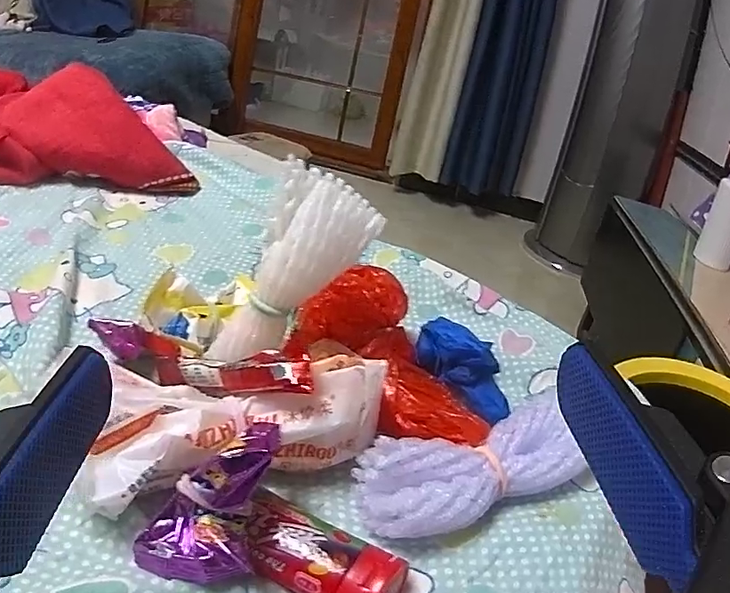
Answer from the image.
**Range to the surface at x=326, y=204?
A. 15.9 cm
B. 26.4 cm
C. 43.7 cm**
B. 26.4 cm

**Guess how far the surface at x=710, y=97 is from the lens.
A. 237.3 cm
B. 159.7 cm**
B. 159.7 cm

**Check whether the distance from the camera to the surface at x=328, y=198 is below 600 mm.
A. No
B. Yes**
B. Yes

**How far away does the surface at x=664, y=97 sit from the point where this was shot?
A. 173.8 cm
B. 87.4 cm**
A. 173.8 cm

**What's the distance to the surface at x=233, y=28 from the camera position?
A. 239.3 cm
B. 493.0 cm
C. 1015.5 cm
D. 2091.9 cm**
A. 239.3 cm

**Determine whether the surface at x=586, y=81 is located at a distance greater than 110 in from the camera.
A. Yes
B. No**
B. No

